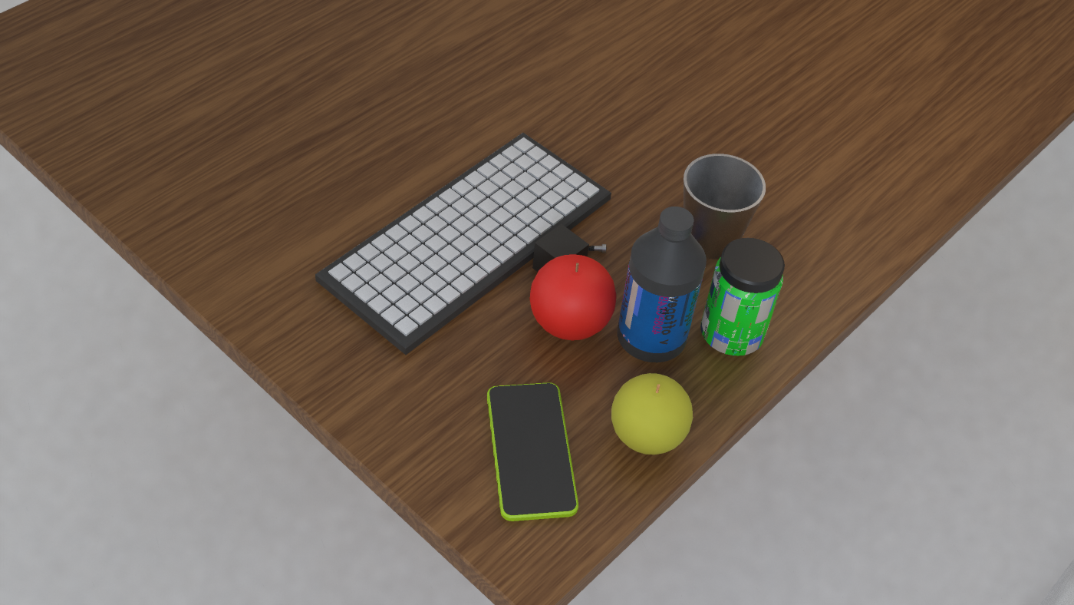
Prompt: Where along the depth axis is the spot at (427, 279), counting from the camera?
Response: Around 1.24 meters

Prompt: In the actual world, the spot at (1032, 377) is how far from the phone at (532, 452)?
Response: Around 1.21 meters

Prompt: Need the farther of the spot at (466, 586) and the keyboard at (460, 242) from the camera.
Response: The spot at (466, 586)

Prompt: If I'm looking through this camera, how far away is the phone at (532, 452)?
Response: Around 1.12 meters

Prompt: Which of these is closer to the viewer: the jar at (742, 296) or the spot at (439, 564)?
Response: The jar at (742, 296)

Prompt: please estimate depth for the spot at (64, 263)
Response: Around 2.05 meters

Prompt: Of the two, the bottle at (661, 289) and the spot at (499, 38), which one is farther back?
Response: The spot at (499, 38)

